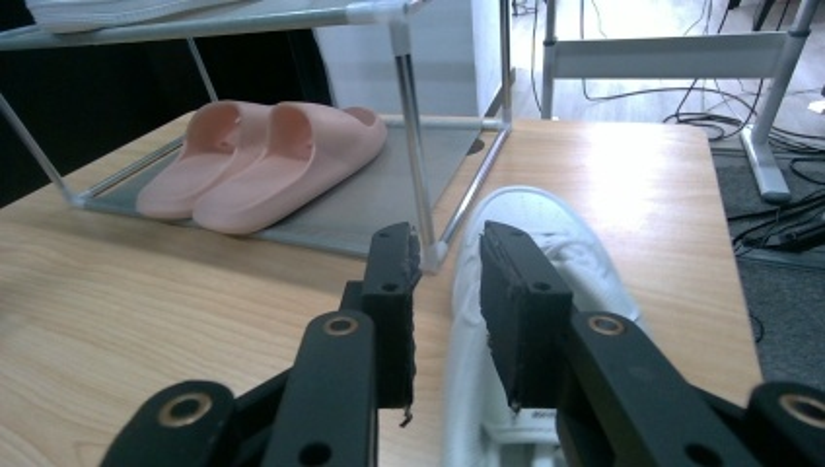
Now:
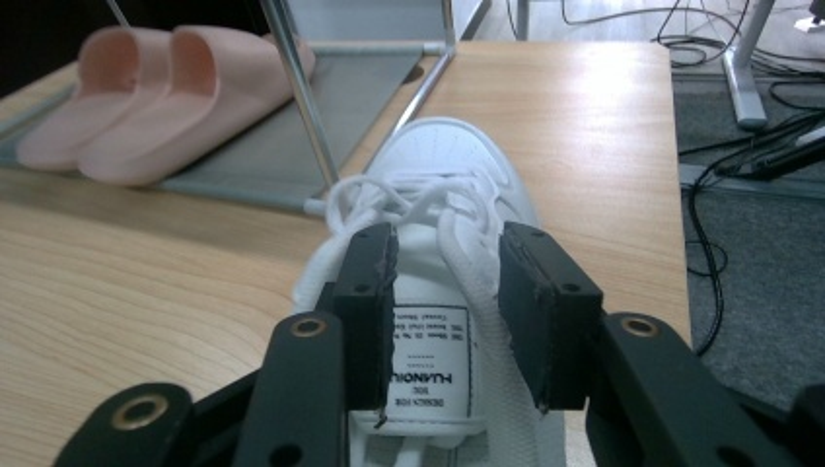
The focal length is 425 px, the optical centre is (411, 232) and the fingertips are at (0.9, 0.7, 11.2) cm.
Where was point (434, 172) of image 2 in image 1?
[537, 231]
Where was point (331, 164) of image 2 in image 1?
[430, 220]
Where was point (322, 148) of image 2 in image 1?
[424, 206]
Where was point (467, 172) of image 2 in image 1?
[564, 232]
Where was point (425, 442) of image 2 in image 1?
[552, 451]
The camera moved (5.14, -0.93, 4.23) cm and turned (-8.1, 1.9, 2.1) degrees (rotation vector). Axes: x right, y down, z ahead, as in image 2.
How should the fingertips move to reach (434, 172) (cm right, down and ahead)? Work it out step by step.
Match in image 1: (537, 231)
Lens distortion: small
Without the rotation = (537, 231) rotated by (8.1, -1.9, -2.1) degrees = (522, 166)
Shift in x = 522 − 434 = 88 px
Pixels from centre = 522 − 411 = 111 px
Depth = (focal length × move right − pixels from centre × move ahead) ÷ shift = (425 × 5.14 − 111 × 4.23) ÷ 88 = (2184.5 − 469.53) ÷ 88 = 1714.97 ÷ 88 = 19.5 cm
Right of the camera = (x − centre x) × depth ÷ focal length = (434 − 411) × 19.5 ÷ 425 = 1.1 cm
Down from the camera = (y − centre y) × depth ÷ focal length = (172 − 232) × 19.5 ÷ 425 = -2.8 cm
Offset = (right, down, depth) − fingertips = (1.1, -2.8, 19.5) − (0.9, 0.7, 11.2) = (0.2, -3.5, 8.3) cm
Would closing now pinch that exact spot? no
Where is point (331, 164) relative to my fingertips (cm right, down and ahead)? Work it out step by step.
Match in image 1: (430, 220)
Lens distortion: small
Without the rotation = (430, 220) rotated by (8.1, -1.9, -2.1) degrees = (414, 159)
Shift in x = 414 − 331 = 83 px
Pixels from centre = 414 − 411 = 3 px
Depth = (focal length × move right − pixels from centre × move ahead) ÷ shift = (425 × 5.14 − 3 × 4.23) ÷ 83 = (2184.5 − 12.69) ÷ 83 = 2171.81 ÷ 83 = 26.2 cm
Right of the camera = (x − centre x) × depth ÷ focal length = (331 − 411) × 26.2 ÷ 425 = -4.9 cm
Down from the camera = (y − centre y) × depth ÷ focal length = (164 − 232) × 26.2 ÷ 425 = -4.2 cm
Offset = (right, down, depth) − fingertips = (-4.9, -4.2, 26.2) − (0.9, 0.7, 11.2) = (-5.8, -4.9, 15.0) cm
Would closing now pinch that exact spot? no
